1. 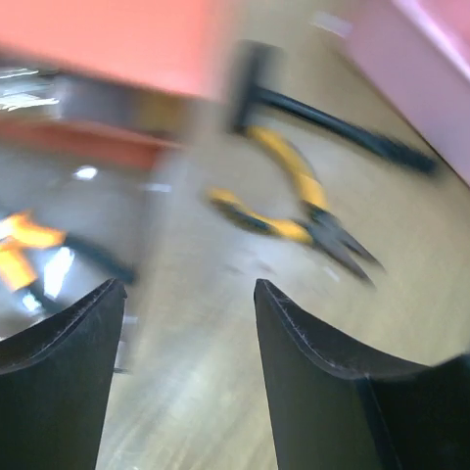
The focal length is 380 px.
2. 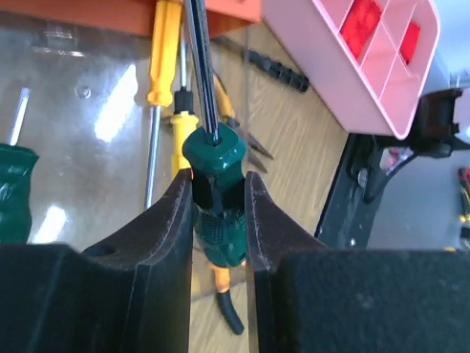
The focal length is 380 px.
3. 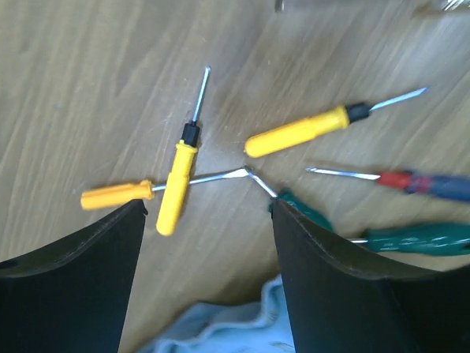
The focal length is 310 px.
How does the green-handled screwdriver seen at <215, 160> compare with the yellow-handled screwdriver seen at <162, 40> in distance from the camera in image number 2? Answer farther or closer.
Closer

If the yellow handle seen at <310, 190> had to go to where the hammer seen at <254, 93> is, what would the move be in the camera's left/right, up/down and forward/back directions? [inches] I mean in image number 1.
Left by 1.8in, then up by 3.1in, then forward by 0.0in

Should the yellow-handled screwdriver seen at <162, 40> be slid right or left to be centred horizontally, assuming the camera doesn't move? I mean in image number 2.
Right

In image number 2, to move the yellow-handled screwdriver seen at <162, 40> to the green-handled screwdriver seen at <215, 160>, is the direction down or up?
Down

